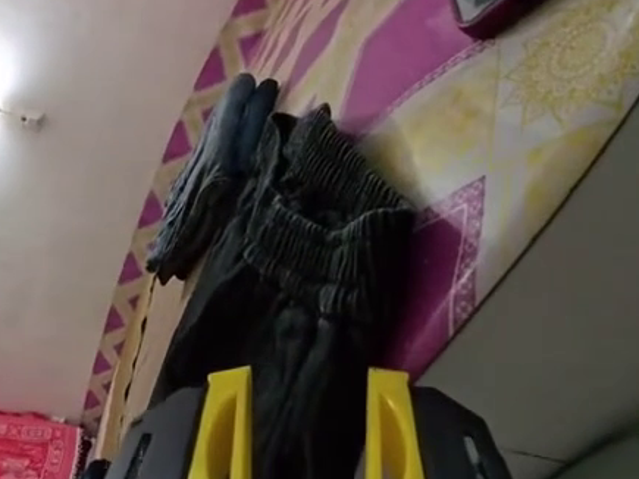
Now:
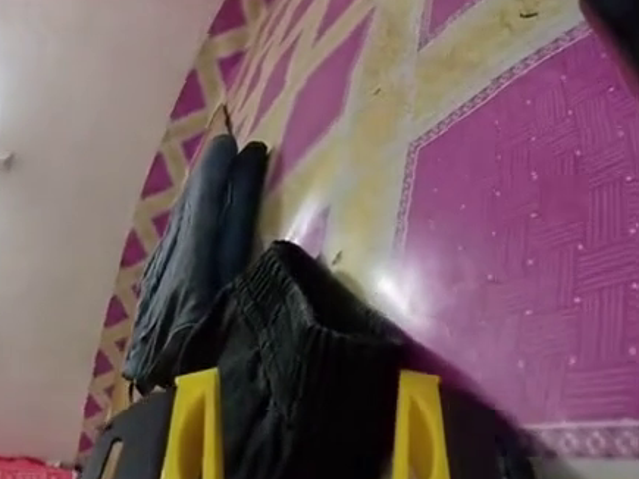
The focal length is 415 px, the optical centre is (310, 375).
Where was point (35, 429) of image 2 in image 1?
[44, 384]
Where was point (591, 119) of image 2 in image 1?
[447, 40]
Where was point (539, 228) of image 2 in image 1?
[414, 96]
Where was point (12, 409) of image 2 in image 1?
[23, 362]
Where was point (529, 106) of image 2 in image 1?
[423, 41]
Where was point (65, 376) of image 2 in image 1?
[76, 332]
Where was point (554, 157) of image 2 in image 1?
[427, 62]
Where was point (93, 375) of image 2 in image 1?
[104, 332]
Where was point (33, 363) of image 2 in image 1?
[46, 318]
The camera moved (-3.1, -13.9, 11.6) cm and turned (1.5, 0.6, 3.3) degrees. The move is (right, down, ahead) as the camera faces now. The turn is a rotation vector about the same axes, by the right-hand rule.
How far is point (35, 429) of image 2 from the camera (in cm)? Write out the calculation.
Same point in image 1: (44, 384)
Lens distortion: too large to triangulate
Depth by eye ≈ 268.5 cm
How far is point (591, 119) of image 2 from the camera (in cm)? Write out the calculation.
Same point in image 1: (447, 40)
Lens distortion: too large to triangulate
Depth by eye ≈ 12.8 cm
